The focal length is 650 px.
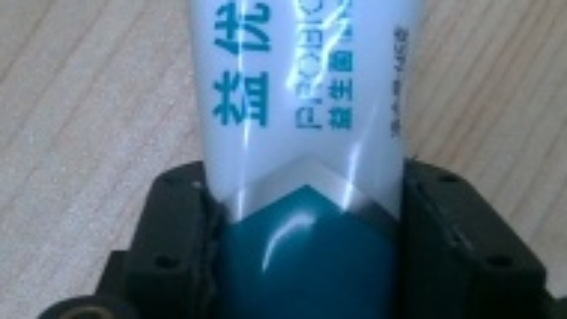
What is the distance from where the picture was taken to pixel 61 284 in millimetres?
112

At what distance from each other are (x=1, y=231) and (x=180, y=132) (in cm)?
3.7

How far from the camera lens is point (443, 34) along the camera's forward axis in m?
0.112

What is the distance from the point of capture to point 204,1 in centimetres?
8.5

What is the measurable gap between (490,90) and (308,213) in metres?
0.047

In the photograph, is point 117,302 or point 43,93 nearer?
point 117,302

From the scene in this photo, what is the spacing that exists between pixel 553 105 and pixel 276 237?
58mm

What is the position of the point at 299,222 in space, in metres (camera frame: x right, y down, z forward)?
(0.002, 0.008, 0.083)

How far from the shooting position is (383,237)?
85 millimetres

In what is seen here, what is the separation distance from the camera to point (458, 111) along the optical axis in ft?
0.369

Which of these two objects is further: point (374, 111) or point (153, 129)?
point (153, 129)

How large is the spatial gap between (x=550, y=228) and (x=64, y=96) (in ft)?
0.285

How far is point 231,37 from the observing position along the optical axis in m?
0.084

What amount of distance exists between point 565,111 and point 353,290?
55 millimetres

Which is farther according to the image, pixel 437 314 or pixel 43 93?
pixel 43 93

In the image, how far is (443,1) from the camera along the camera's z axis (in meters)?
0.112

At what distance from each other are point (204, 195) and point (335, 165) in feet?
0.059

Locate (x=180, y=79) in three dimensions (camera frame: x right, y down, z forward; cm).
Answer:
(-1.8, -1.4, 11.2)

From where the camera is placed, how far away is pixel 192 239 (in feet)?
0.248

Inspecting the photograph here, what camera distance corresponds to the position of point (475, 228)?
3.04 inches

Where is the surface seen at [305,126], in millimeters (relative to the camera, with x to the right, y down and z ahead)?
(3, -4, 84)
